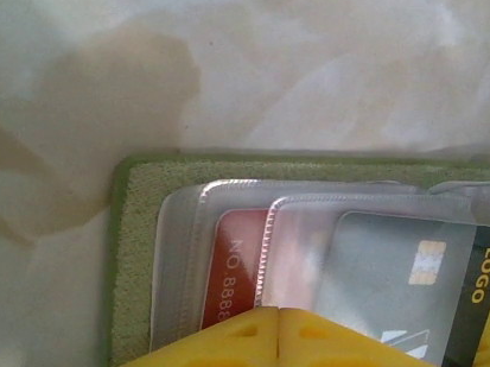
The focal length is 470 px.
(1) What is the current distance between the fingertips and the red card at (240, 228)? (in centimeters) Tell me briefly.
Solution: The gap between the jaw tips and the red card at (240, 228) is about 2.5 centimeters.
